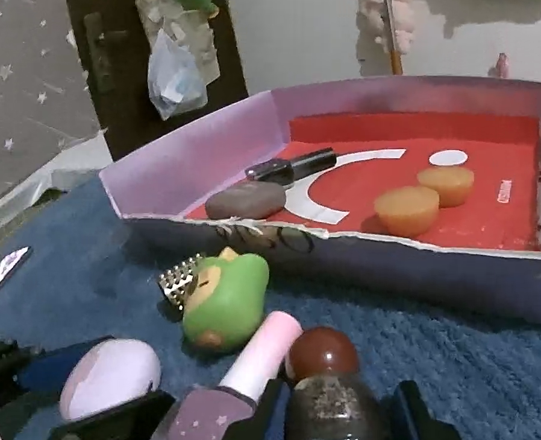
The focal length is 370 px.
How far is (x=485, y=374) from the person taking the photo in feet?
0.350

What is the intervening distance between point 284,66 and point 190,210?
134.7cm

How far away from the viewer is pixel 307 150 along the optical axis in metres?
0.378

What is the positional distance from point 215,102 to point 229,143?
3.805 ft

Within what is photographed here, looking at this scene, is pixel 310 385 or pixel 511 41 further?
pixel 511 41

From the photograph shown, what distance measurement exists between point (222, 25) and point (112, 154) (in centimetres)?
78.5

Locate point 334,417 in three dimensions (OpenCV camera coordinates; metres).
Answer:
(0.016, 0.053, 0.089)

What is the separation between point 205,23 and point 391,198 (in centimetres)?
134.6

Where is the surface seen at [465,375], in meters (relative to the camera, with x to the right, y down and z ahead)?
(0.069, 0.054, 0.110)

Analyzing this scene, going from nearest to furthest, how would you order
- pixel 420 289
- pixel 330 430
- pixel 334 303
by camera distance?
pixel 330 430 → pixel 420 289 → pixel 334 303

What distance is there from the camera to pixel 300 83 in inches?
59.38

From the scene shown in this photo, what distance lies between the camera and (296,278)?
0.186m

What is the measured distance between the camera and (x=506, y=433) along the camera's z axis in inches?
3.36

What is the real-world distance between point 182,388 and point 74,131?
0.897m

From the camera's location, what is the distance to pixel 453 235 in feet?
0.602

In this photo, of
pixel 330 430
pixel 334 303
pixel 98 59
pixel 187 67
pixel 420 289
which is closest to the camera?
pixel 330 430

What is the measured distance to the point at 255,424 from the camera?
86mm

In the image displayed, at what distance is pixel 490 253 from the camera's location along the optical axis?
109 millimetres

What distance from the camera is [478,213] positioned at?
0.197m

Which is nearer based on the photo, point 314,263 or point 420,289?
point 420,289

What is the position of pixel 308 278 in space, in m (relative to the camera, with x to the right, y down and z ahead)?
(0.019, 0.029, 0.181)

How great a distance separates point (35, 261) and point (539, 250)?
0.473m

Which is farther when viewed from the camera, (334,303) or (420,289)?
(334,303)
